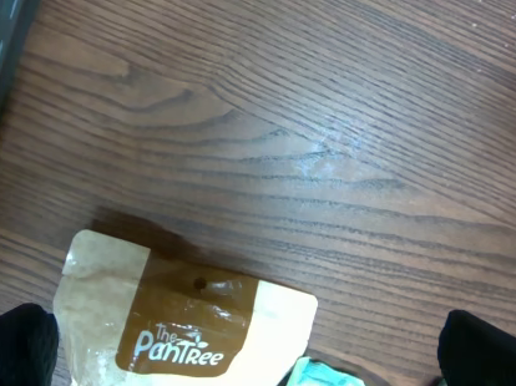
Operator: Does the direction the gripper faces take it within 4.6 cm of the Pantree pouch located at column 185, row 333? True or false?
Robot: False.
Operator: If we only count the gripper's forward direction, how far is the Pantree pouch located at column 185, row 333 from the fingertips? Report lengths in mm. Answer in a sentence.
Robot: Moving straight along its axis, the tool tip reaches the level of the Pantree pouch located at column 185, row 333 after 97 mm.
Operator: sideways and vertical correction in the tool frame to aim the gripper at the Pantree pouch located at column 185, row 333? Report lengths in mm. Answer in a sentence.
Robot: The sideways and vertical offset from the gripper's axis to the Pantree pouch located at column 185, row 333 is 32 mm left and 103 mm down.
